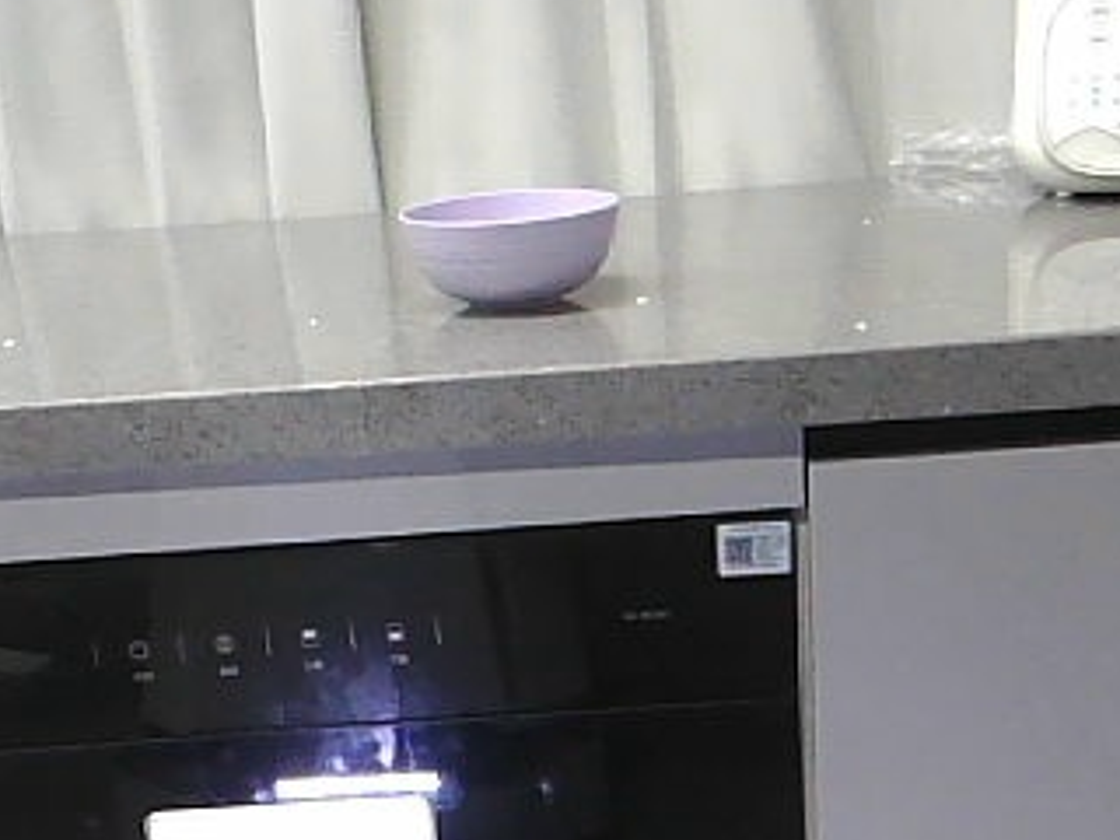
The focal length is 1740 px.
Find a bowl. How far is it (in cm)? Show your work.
Location: (505, 250)
Edges: (411, 248), (607, 248)
Span in pixels = 607 - 411 = 196 px
True span: about 11.4 cm
Depth = focal length * true span / span in pixels = 1740 * 11.4 / 196 = 101.2 cm
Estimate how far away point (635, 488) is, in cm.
93.0
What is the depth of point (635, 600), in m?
0.955
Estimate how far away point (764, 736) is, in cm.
98.5
